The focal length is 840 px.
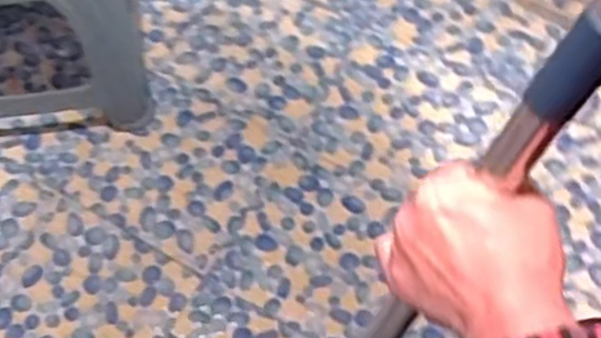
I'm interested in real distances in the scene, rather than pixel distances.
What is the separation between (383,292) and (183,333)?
0.329m

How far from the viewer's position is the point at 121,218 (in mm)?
1420

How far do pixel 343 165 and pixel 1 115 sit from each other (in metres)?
0.601

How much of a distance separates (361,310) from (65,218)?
518 mm

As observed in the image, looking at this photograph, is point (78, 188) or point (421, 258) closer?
point (421, 258)

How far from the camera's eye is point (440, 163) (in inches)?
59.08

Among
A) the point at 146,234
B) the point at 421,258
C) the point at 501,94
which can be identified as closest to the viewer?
the point at 421,258

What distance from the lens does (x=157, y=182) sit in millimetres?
1456

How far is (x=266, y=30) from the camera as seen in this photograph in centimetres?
162.1

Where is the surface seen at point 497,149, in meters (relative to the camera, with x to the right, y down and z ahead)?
(0.105, -0.011, 0.479)

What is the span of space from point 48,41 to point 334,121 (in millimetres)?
576

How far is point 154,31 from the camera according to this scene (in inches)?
63.34

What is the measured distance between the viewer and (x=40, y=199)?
4.673 ft

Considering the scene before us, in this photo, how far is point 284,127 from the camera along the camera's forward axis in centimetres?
152.6

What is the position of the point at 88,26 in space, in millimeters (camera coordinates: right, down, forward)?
(-347, -234, 1340)

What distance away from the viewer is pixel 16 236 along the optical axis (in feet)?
4.568

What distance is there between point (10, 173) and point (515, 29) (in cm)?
96.9

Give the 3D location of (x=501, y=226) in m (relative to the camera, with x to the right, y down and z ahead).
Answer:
(0.106, 0.030, 0.476)

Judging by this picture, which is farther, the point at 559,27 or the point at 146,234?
the point at 559,27

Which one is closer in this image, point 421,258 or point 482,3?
point 421,258

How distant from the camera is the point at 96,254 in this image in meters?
1.387

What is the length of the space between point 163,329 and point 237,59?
1.741ft

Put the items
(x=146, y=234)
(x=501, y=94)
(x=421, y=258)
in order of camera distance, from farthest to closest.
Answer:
(x=501, y=94) → (x=146, y=234) → (x=421, y=258)
